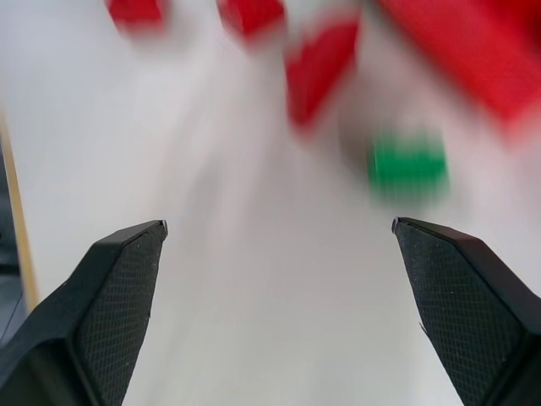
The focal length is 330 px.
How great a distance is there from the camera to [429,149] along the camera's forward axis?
14.9 cm

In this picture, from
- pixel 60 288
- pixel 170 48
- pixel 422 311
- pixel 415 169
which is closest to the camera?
pixel 60 288

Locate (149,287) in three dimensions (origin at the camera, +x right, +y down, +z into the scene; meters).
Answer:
(-0.031, 0.023, 0.088)

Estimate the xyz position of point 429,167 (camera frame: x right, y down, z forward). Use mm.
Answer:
(72, -15, 146)

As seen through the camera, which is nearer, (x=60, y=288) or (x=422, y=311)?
(x=60, y=288)

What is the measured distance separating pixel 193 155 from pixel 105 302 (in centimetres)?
12.8

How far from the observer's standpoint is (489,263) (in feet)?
0.223

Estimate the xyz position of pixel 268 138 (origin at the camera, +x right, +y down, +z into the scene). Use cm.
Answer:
(0.1, -3.5, 18.2)

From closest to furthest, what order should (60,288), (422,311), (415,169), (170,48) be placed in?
(60,288), (422,311), (415,169), (170,48)

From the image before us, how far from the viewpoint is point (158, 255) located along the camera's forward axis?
3.86 inches

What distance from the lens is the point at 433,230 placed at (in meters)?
0.084

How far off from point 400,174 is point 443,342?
8.7cm

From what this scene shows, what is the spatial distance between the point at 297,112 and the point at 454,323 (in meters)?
0.126

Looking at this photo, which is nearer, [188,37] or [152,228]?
[152,228]

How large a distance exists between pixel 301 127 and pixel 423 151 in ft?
0.209

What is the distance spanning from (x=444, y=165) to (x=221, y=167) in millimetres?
107

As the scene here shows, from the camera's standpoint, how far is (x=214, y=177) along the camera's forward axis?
17.5 cm

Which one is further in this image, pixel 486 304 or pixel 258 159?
pixel 258 159

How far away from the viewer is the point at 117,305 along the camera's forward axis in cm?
6.8

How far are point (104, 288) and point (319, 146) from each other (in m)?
0.136

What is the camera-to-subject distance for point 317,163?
173 millimetres

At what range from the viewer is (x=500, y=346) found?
0.195 ft

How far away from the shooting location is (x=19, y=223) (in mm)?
175
